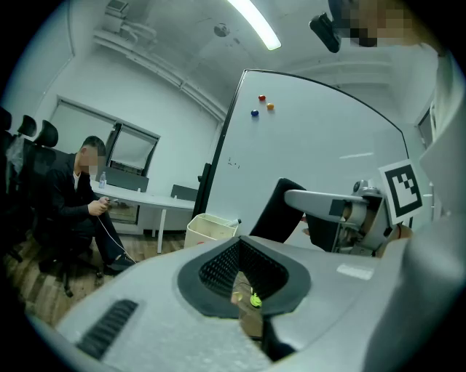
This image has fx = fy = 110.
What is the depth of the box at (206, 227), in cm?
29.7
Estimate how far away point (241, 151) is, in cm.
36.2
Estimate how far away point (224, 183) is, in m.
0.356
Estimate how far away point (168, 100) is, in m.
1.613
